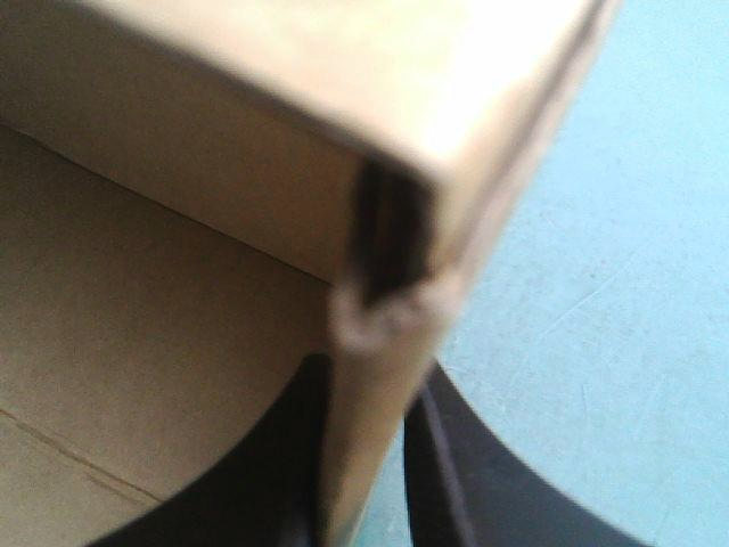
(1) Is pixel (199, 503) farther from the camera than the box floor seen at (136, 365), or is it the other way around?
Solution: The box floor seen at (136, 365) is deeper.
